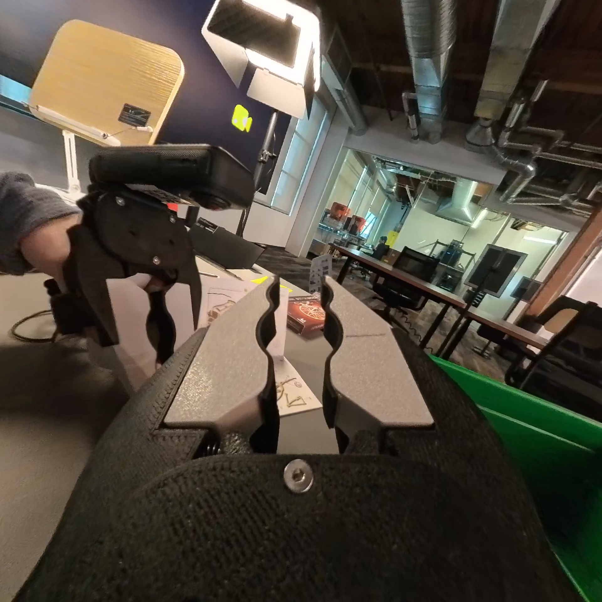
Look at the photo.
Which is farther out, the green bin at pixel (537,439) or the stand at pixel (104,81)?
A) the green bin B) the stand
B
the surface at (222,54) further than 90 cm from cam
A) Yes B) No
B
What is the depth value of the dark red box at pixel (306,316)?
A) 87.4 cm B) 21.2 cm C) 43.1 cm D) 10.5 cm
C
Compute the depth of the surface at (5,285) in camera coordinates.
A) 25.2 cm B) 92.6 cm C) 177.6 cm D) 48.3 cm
A
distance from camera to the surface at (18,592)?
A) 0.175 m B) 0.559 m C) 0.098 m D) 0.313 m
C
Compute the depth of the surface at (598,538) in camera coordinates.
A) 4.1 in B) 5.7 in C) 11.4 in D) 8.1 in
D
